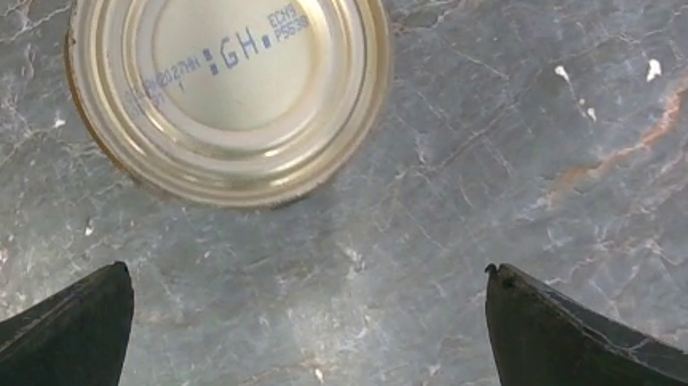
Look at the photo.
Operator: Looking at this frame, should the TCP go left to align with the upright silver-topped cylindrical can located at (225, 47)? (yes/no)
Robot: yes
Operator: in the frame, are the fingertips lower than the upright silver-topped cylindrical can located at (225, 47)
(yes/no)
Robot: Yes.
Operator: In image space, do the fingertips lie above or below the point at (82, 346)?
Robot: The fingertips appear above the point at (82, 346) in the image.
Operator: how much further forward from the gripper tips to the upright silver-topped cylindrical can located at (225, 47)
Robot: 0.050 meters along the approach axis.
